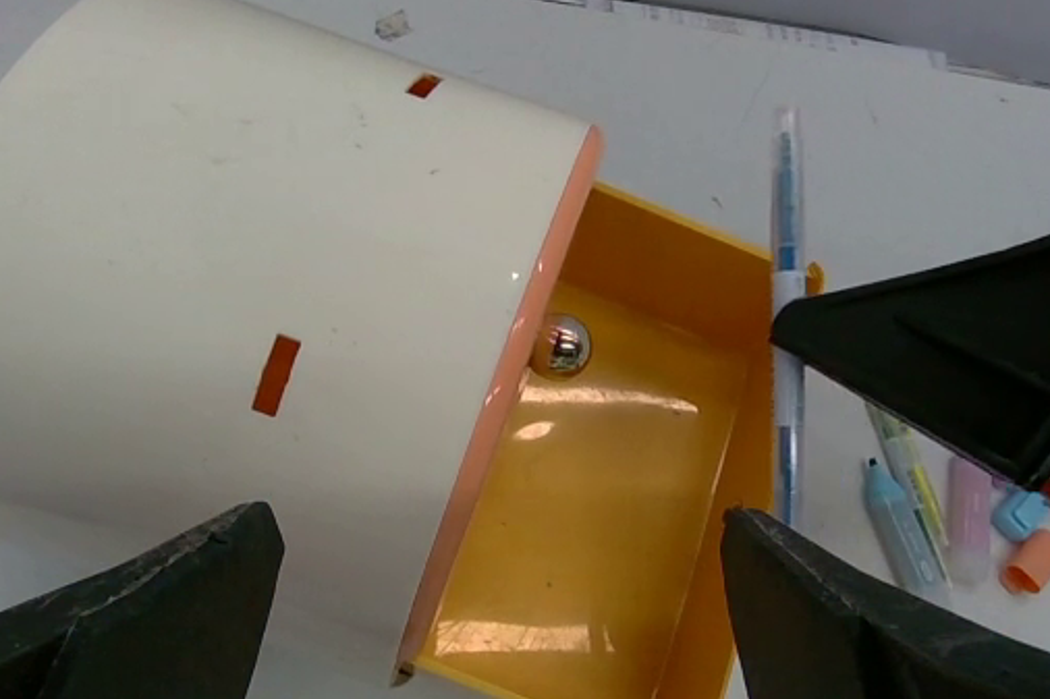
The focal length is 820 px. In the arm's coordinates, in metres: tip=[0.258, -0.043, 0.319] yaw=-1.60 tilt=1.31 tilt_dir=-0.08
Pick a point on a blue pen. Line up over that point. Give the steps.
Blue pen: pixel (903, 540)
Where the gripper would land: (431, 639)
Gap right in the picture ≈ 0.302 m
Gap up in the picture ≈ 0.103 m
Picture right, in the arm's axes = (cos(yaw), sin(yaw)) = (cos(-1.60), sin(-1.60)) = (-0.029, -1.000)
Picture up, in the arm's axes = (-sin(yaw), cos(yaw)) = (1.000, -0.029)
Move = gap right × picture right + gap up × picture up = 0.302 × (-0.029, -1.000) + 0.103 × (1.000, -0.029) = (0.094, -0.305) m
Goal = tip + move = (0.258, -0.043) + (0.094, -0.305) = (0.352, -0.348) m
Length of the move = √(0.094² + (-0.305)²) = 0.319 m
Lined up already (within 0.02 m)? 0.319 ≥ 0.02, so no
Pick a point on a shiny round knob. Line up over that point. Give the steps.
Shiny round knob: pixel (563, 347)
Where the gripper would land: (431, 639)
Gap right in the picture ≈ 0.035 m
Gap up in the picture ≈ 0.092 m
Picture right, in the arm's axes = (cos(yaw), sin(yaw)) = (cos(-1.60), sin(-1.60)) = (-0.029, -1.000)
Picture up, in the arm's axes = (-sin(yaw), cos(yaw)) = (1.000, -0.029)
Move = gap right × picture right + gap up × picture up = 0.035 × (-0.029, -1.000) + 0.092 × (1.000, -0.029) = (0.091, -0.038) m
Goal = tip + move = (0.258, -0.043) + (0.091, -0.038) = (0.349, -0.081) m
Length of the move = √(0.091² + (-0.038)²) = 0.099 m
Lined up already (within 0.02 m)? 0.099 ≥ 0.02, so no
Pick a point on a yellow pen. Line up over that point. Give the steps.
Yellow pen: pixel (907, 476)
Where the gripper would land: (431, 639)
Gap right in the picture ≈ 0.314 m
Gap up in the picture ≈ 0.146 m
Picture right, in the arm's axes = (cos(yaw), sin(yaw)) = (cos(-1.60), sin(-1.60)) = (-0.029, -1.000)
Picture up, in the arm's axes = (-sin(yaw), cos(yaw)) = (1.000, -0.029)
Move = gap right × picture right + gap up × picture up = 0.314 × (-0.029, -1.000) + 0.146 × (1.000, -0.029) = (0.137, -0.318) m
Goal = tip + move = (0.258, -0.043) + (0.137, -0.318) = (0.395, -0.361) m
Length of the move = √(0.137² + (-0.318)²) = 0.346 m
Lined up already (within 0.02 m)? 0.346 ≥ 0.02, so no
